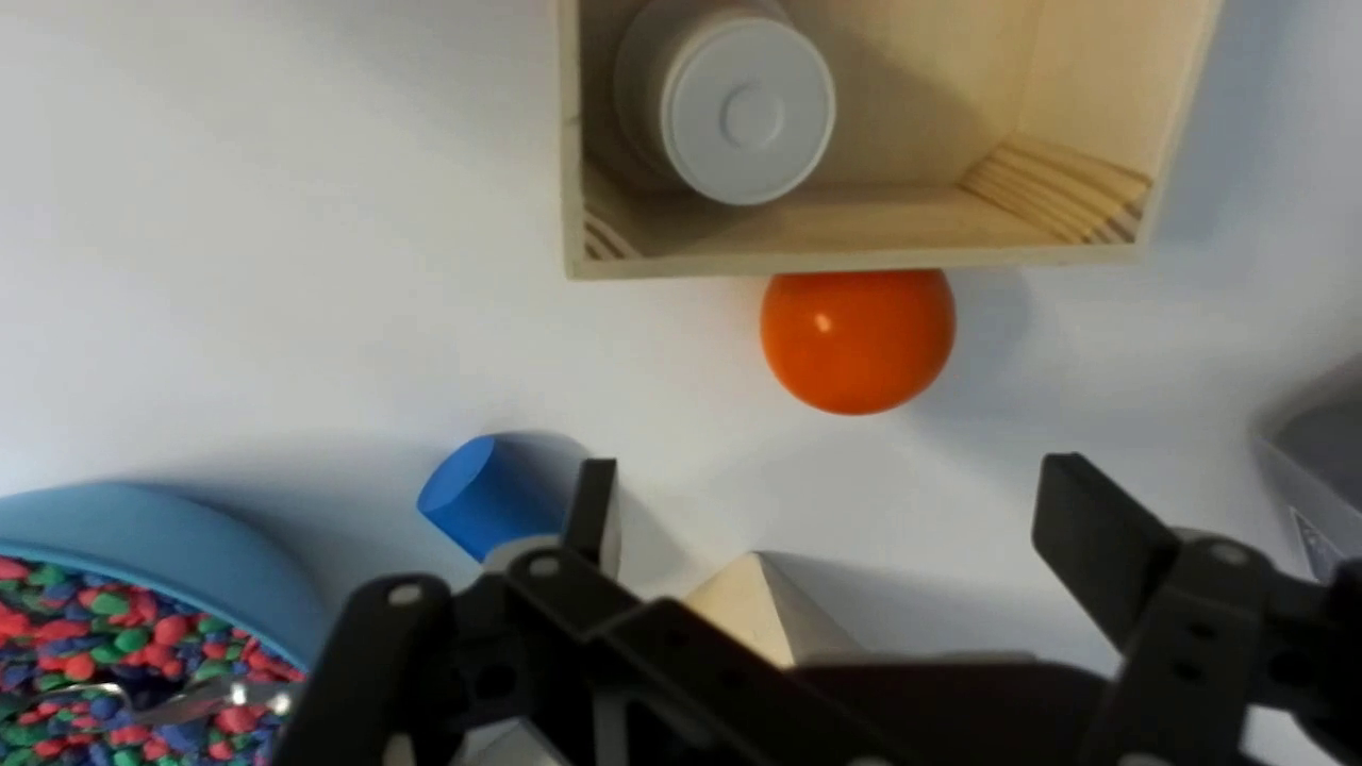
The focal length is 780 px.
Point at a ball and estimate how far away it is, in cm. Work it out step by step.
Pixel: (856, 346)
Edge pixels: (762, 347), (954, 340)
Apparent size = √((954 - 762)² + (347 - 340)²) = 192 px
True size ≈ 4.9 cm
Depth = focal length × true size / apparent size = 780 × 4.9 / 192 = 19.9 cm
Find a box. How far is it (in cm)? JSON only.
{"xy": [906, 219], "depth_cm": 18.5}
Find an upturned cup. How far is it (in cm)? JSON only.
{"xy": [751, 112], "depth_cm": 15.3}
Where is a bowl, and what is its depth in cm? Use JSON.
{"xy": [203, 544], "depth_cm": 20.8}
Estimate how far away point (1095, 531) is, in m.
0.136
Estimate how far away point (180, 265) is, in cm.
20.4
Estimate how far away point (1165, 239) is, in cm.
24.6
